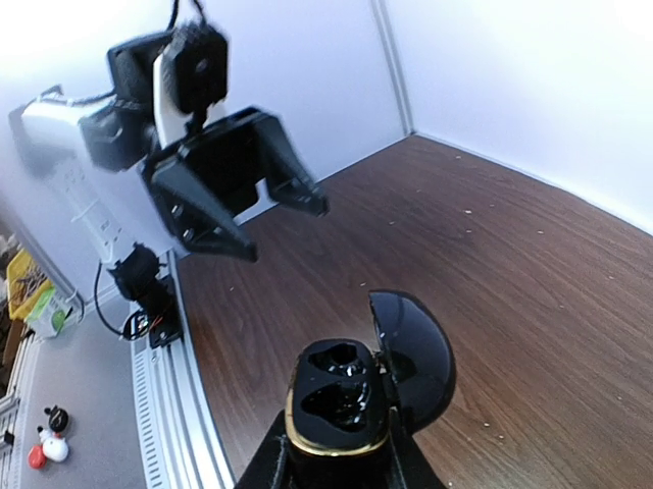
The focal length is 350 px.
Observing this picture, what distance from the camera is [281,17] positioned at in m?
0.665

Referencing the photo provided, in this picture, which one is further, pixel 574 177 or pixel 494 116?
pixel 494 116

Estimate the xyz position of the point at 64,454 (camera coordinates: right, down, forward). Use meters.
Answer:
(-0.443, 0.354, 0.378)

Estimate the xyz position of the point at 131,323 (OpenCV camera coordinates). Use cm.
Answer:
(-41.0, 16.6, 61.5)

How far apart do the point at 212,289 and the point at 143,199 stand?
0.953 ft

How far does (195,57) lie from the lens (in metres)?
0.160

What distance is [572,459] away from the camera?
24.1 cm

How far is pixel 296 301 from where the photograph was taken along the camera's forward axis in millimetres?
544

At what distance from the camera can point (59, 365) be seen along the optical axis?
0.572 meters

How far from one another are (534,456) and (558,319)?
18.3cm

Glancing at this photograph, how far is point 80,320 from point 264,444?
2.859 ft

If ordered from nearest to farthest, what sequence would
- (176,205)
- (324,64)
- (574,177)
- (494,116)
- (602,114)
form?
(176,205) → (602,114) → (574,177) → (494,116) → (324,64)

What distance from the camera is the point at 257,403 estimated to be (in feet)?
1.356

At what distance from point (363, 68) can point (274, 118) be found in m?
0.705

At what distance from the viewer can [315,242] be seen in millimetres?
648

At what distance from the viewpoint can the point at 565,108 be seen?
0.485 m

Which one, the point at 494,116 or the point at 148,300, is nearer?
the point at 148,300
